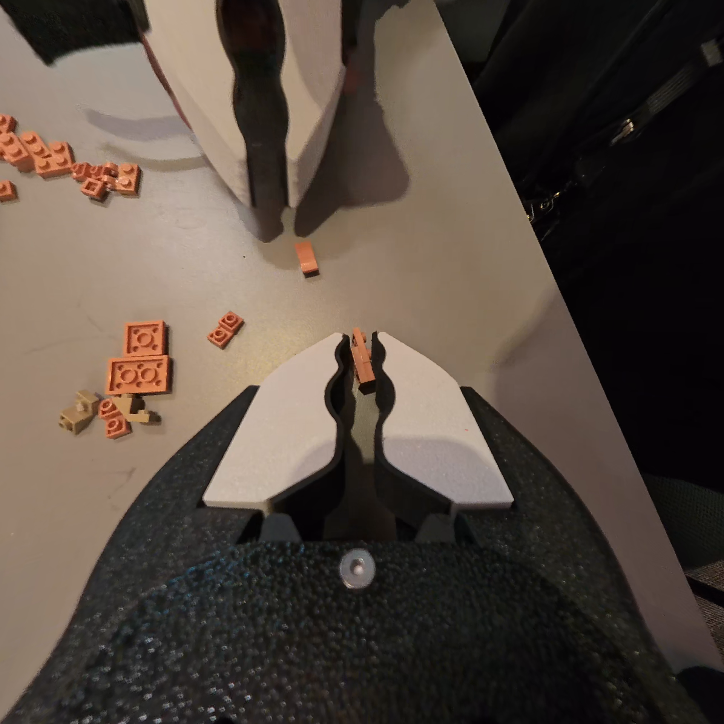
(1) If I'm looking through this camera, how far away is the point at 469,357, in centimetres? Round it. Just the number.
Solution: 15
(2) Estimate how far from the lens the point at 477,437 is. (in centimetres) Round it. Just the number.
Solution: 8
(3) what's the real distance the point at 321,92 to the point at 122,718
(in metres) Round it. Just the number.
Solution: 0.17
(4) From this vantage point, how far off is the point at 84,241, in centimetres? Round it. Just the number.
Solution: 15
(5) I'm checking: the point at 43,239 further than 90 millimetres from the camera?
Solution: Yes.
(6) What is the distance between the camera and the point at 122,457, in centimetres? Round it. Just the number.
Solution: 13
